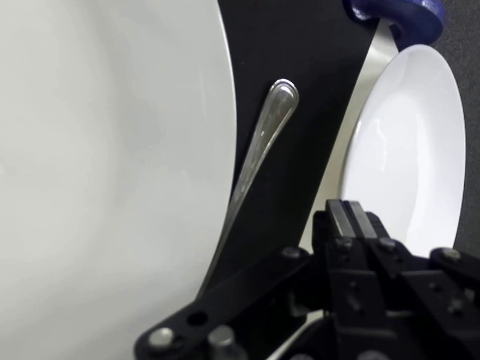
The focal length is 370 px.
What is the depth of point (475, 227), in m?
2.294
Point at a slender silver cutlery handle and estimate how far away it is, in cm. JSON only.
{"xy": [266, 133], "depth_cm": 18.4}
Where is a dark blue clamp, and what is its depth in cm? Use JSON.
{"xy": [402, 11], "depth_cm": 21.4}
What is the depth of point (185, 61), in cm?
13.5
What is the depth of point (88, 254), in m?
0.129
